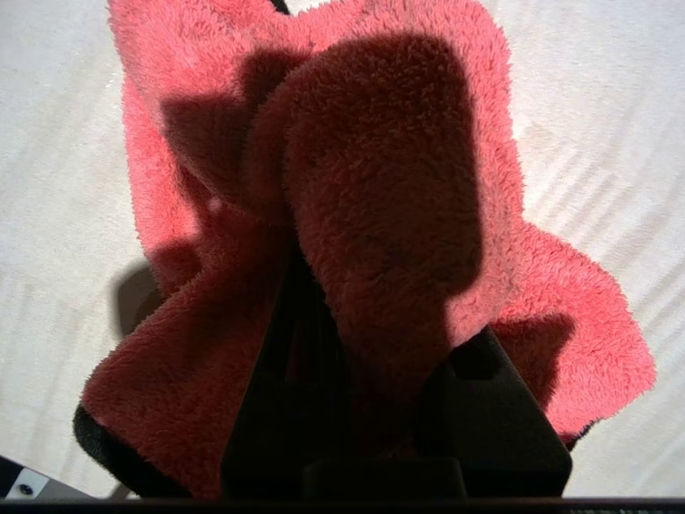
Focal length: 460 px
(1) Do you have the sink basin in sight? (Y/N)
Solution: N
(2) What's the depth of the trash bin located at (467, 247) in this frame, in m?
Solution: Not in this picture
